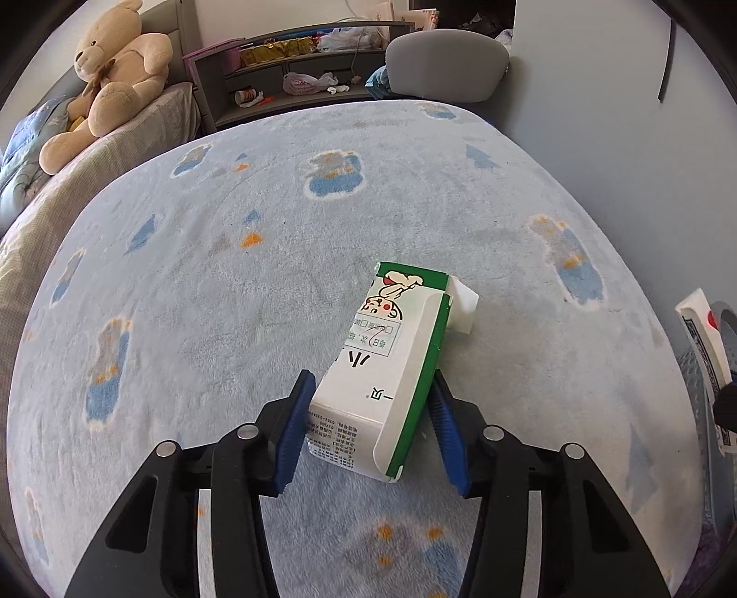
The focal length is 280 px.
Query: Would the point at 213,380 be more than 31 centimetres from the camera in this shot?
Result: no
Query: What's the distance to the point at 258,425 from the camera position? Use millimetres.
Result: 81 millimetres.
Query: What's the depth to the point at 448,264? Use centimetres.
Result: Looks like 16.6 centimetres.
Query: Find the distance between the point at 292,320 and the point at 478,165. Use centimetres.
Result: It's about 22.4 centimetres.
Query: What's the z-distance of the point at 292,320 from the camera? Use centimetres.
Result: The depth is 14.9 centimetres.
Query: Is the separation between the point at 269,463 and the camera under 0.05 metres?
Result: no
